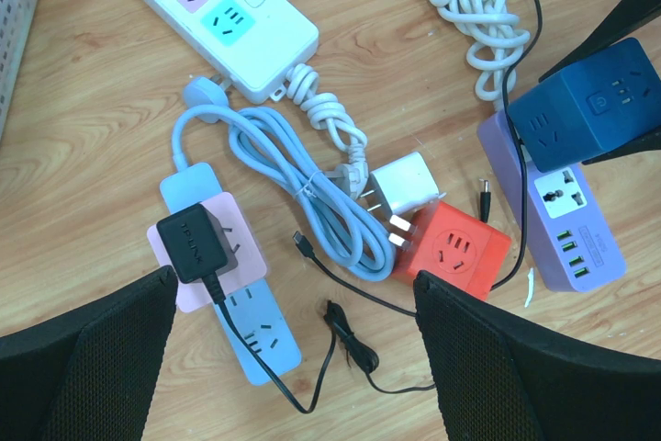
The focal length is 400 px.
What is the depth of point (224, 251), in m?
0.198
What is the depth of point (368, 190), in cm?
33.8
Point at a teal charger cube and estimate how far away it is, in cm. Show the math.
Location: (600, 103)
Edge pixels: (568, 65), (612, 149)
Size in the image = sqrt((612 - 568)^2 + (149 - 65)^2) = 95 px
True size ≈ 5.8 cm
Depth = focal length * true size / size in the image = 400 * 5.8 / 95 = 24.4 cm
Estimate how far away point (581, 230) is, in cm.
30.9
